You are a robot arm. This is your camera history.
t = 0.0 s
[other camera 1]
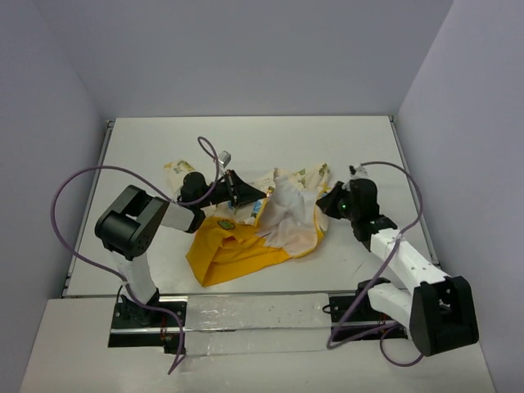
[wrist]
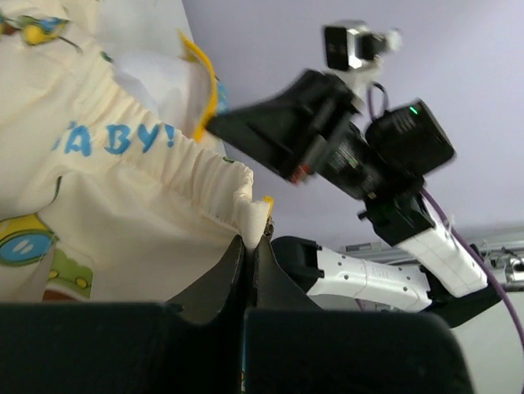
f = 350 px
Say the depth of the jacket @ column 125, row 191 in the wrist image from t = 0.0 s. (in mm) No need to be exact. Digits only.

166

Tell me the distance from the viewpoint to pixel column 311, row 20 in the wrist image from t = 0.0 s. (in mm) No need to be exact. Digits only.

583

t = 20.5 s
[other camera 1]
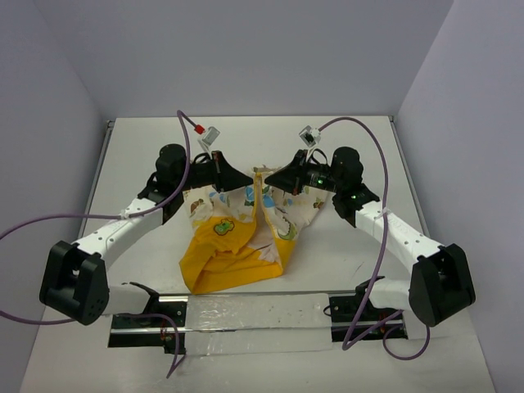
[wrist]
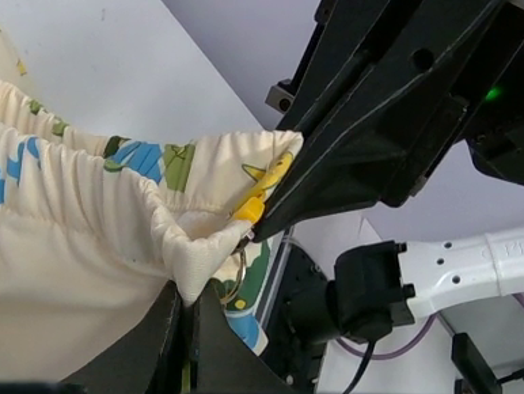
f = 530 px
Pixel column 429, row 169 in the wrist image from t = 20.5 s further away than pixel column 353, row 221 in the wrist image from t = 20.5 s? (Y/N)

N

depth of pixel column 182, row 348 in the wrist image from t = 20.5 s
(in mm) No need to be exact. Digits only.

94

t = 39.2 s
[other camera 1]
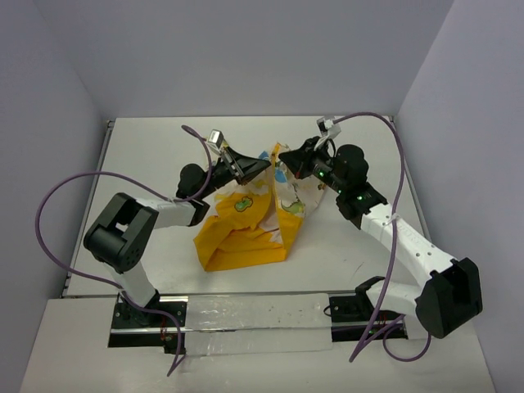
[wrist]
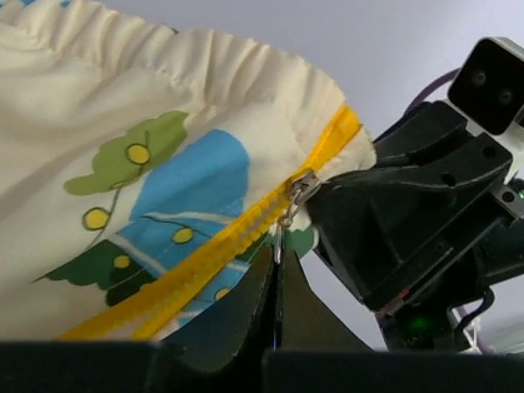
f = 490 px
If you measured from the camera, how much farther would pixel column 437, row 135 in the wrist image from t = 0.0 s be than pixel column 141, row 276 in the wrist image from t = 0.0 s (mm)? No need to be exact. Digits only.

166

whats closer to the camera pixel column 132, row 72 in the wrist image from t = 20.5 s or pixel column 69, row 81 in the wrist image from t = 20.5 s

pixel column 69, row 81 in the wrist image from t = 20.5 s

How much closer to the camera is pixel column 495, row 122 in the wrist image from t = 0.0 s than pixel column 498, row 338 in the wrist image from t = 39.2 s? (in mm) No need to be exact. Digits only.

193

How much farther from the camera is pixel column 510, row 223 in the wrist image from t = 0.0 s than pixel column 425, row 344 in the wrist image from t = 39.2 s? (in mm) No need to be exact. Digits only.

477

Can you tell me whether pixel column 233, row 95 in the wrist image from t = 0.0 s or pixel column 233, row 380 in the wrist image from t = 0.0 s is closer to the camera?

pixel column 233, row 380 in the wrist image from t = 0.0 s

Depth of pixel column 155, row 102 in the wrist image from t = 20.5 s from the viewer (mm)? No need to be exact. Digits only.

579

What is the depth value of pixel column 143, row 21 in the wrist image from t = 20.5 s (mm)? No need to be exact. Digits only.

617

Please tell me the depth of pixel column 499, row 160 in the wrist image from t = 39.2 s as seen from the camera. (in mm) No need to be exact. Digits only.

223

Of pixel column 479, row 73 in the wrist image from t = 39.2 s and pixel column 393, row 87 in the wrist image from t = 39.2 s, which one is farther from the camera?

pixel column 393, row 87 in the wrist image from t = 39.2 s

